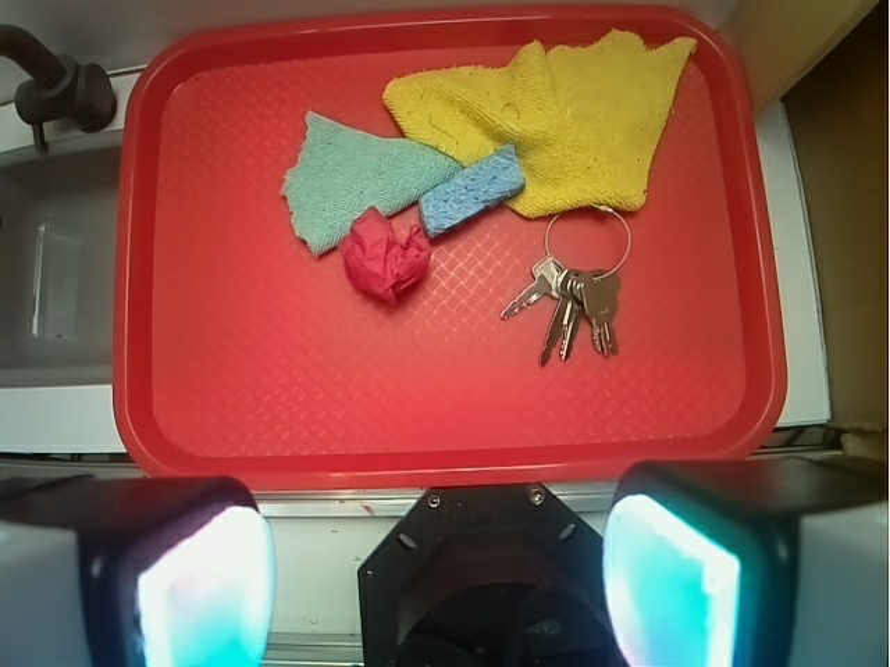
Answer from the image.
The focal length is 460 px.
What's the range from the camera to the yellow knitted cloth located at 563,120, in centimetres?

26.5 cm.

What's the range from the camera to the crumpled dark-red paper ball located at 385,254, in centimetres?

25.6 cm.

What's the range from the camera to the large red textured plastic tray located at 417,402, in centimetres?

27.8 cm.

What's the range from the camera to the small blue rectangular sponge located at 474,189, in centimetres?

26.7 cm.

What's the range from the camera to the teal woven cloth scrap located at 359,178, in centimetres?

28.4 cm.

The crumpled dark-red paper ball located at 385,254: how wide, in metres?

0.052 m.

